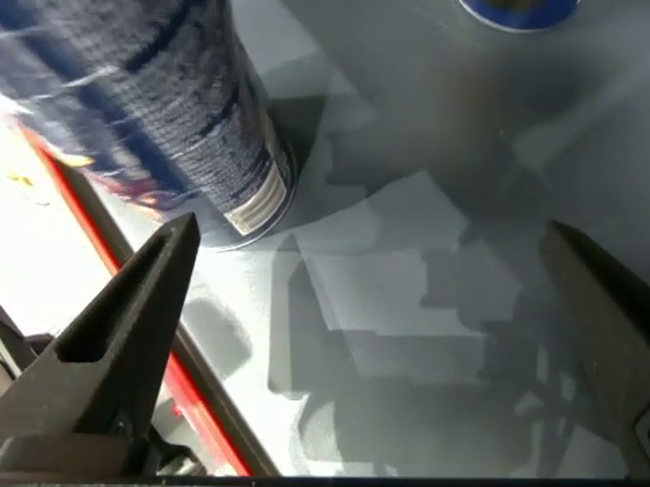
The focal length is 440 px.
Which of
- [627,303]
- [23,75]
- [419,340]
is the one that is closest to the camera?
[23,75]

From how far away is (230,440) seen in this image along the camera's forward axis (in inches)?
6.60

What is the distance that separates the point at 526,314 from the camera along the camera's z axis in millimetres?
180

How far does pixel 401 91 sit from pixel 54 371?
0.587 feet

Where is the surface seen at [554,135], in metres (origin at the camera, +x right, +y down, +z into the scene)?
(0.105, -0.049, 0.198)

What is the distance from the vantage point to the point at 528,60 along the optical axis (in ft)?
0.682

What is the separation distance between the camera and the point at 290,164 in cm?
18.7

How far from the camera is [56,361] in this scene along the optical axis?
75 millimetres

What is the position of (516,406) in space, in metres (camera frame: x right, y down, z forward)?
(0.075, 0.064, 0.171)

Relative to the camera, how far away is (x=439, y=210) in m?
0.191

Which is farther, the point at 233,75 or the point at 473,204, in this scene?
the point at 473,204

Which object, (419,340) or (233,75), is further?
(419,340)

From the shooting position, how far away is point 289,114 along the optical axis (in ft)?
0.666

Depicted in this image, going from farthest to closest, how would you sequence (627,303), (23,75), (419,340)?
(419,340) > (627,303) > (23,75)

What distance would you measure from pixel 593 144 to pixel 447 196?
73 mm

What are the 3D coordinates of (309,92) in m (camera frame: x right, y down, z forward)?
(-0.007, -0.070, 0.205)

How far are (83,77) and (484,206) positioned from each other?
163 mm

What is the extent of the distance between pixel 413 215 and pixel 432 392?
0.240 feet

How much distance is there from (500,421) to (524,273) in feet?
0.198

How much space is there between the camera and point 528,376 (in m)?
0.174

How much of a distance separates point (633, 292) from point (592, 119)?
0.144 meters

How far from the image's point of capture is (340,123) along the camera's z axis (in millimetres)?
201

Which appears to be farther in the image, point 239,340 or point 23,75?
point 239,340
